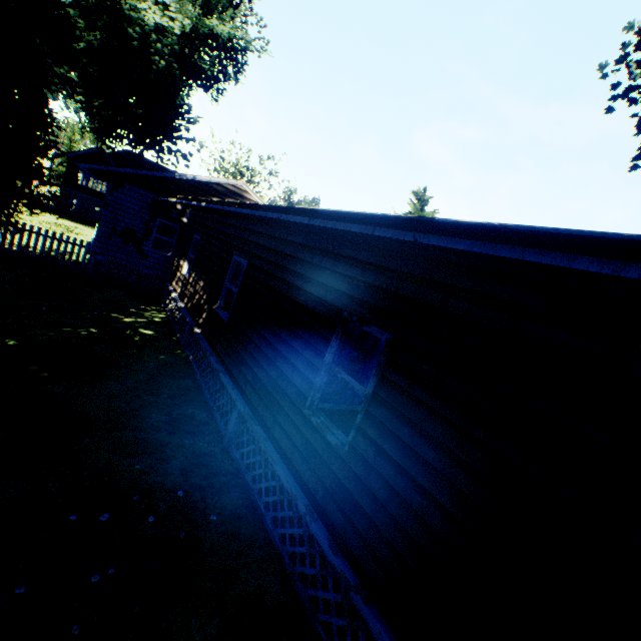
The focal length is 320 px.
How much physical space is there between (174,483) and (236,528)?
125cm

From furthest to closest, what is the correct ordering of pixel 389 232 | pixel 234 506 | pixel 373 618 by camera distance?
pixel 234 506 → pixel 373 618 → pixel 389 232

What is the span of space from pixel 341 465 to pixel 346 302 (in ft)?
6.91

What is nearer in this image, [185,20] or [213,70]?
[185,20]

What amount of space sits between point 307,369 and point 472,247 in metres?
3.42

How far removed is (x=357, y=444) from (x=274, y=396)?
80.6 inches

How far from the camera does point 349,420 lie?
7469 millimetres

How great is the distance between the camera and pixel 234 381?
268 inches

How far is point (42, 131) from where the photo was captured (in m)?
7.89

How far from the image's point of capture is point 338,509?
382cm

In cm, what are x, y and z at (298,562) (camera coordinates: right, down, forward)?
(-29, 323, 429)

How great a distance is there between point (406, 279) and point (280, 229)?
12.1 feet

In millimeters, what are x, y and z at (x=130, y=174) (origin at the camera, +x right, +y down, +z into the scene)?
(-8244, -6330, 13922)

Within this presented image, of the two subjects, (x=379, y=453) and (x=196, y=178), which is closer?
(x=379, y=453)

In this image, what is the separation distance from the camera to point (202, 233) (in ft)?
37.8

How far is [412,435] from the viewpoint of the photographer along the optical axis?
10.7 feet

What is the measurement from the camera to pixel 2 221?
894cm

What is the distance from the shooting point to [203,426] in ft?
22.6

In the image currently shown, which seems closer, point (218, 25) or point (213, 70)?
point (218, 25)

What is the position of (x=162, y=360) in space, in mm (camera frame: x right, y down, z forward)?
(-4526, 1135, 9195)

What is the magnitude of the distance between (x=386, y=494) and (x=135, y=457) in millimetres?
4286

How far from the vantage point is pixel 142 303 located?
1361cm

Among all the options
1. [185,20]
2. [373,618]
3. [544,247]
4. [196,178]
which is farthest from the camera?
[185,20]
